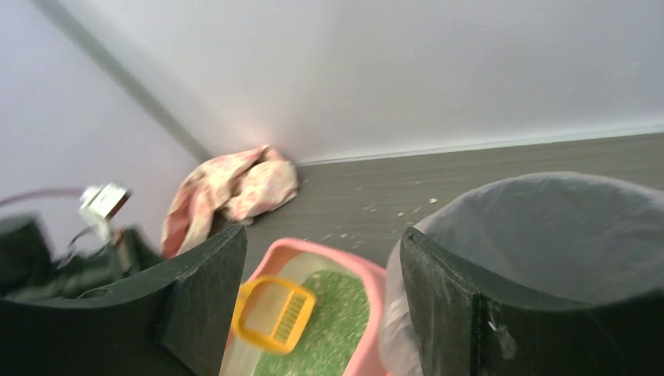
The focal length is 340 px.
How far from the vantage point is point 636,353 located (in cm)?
4.0

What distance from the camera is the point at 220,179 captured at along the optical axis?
814 millimetres

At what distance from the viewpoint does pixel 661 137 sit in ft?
1.744

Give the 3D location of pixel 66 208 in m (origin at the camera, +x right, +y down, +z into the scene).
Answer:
(-0.581, 0.037, 0.743)

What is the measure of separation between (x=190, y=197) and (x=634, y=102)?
94.9 cm

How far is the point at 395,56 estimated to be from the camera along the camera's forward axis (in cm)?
60.3

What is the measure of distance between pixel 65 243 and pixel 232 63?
0.539 m

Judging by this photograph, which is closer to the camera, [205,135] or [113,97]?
[113,97]

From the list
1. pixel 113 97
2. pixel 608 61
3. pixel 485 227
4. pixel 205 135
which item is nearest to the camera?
pixel 485 227

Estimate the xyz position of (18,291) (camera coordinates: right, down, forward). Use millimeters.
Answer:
(-331, 106, 359)

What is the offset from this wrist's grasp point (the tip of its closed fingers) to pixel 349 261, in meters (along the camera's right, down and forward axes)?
(0.034, 0.080, 0.335)

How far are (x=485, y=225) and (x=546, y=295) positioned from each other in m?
0.269

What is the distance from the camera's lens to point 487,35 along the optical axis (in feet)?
1.733

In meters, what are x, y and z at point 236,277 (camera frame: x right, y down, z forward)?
(-0.037, 0.034, 0.135)

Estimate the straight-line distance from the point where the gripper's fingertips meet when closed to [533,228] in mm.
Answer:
266

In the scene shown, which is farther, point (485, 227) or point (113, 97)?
point (113, 97)

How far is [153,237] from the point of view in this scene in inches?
35.90

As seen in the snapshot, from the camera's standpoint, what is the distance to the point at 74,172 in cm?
76.0

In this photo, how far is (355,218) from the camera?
715 mm

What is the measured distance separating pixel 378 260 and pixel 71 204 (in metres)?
0.689

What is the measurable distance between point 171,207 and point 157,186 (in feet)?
0.258

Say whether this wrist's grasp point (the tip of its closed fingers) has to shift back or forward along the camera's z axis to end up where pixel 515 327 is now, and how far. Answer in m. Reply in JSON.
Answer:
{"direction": "back", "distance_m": 0.091}

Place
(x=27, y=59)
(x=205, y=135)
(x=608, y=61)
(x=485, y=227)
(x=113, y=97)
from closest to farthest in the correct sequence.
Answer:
(x=485, y=227), (x=608, y=61), (x=27, y=59), (x=113, y=97), (x=205, y=135)

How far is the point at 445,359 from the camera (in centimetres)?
9.2

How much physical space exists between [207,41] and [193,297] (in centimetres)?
72.9

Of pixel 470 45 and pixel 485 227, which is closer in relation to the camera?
pixel 485 227

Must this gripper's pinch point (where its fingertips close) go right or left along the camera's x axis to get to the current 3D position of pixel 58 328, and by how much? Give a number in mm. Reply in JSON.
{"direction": "left", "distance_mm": 35}
